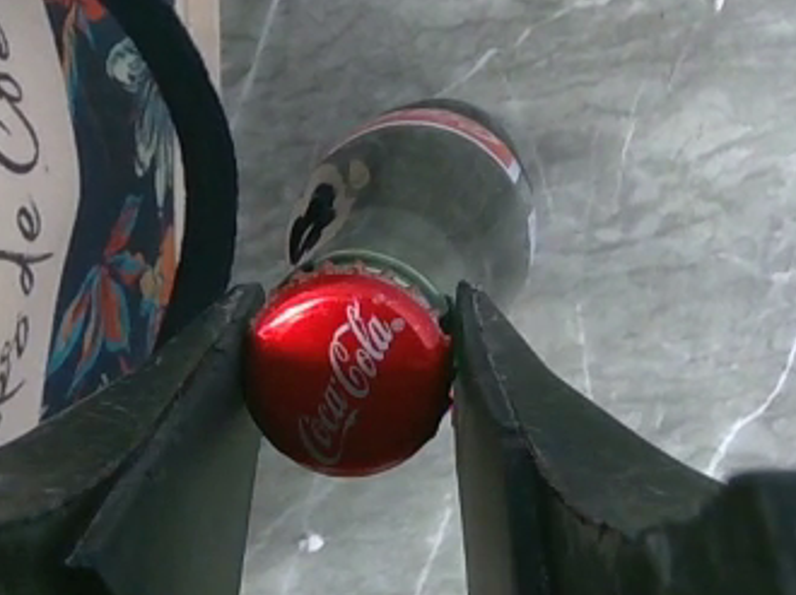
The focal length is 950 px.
true width of the cap at pixel [348, 376] (cm): 2.6
the Coca-Cola bottle at pixel [375, 196] depth from viewpoint (cm): 19.5
